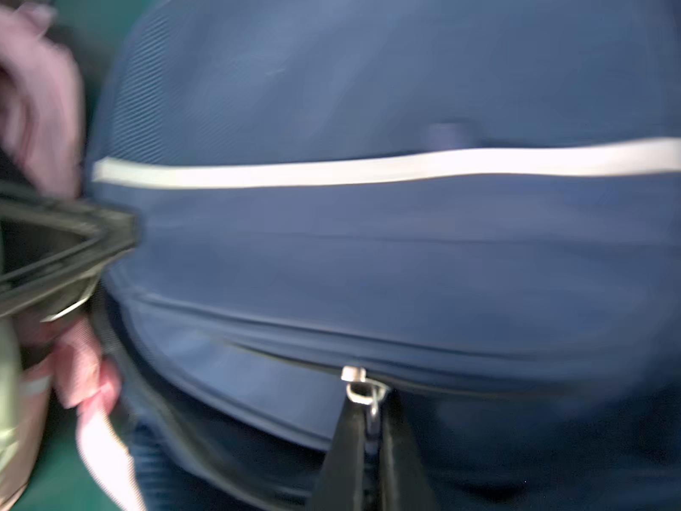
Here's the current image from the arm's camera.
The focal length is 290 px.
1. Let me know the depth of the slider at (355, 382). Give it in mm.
Approximately 92 millimetres.
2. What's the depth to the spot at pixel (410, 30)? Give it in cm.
Approximately 9.9 centimetres.
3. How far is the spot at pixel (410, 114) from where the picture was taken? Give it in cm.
Approximately 9.4 centimetres.
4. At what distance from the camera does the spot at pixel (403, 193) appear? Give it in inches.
Approximately 3.5 inches.
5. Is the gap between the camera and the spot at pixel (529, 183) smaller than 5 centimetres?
No.
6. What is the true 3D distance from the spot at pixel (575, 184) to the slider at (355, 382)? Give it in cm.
Approximately 8.3 centimetres.
